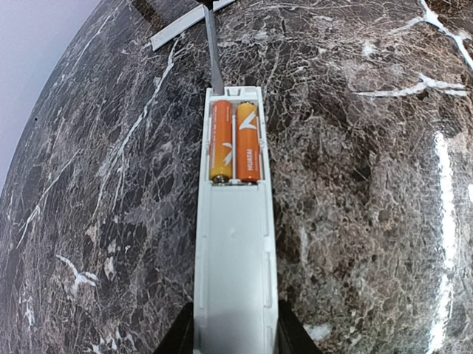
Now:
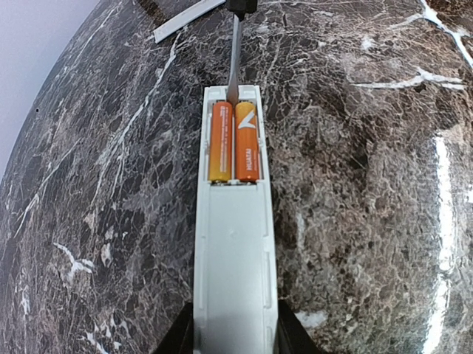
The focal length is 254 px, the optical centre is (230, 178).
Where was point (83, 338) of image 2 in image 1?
[88, 350]
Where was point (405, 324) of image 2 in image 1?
[408, 335]
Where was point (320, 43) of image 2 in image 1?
[320, 50]
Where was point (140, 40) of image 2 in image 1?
[137, 47]
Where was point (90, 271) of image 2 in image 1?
[94, 284]
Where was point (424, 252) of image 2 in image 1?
[427, 264]
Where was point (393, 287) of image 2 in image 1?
[396, 300]
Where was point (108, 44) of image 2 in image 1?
[105, 52]
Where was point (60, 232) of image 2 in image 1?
[63, 244]
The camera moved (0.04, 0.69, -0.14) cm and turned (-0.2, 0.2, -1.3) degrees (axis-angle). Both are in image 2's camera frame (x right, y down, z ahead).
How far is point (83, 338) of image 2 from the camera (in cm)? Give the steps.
Match in image 1: (88, 350)
Lens distortion: too large to triangulate
Estimated depth: about 14.1 cm
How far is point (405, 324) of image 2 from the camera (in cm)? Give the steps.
Match in image 1: (408, 335)
Lens distortion: too large to triangulate
Estimated depth: about 7.8 cm
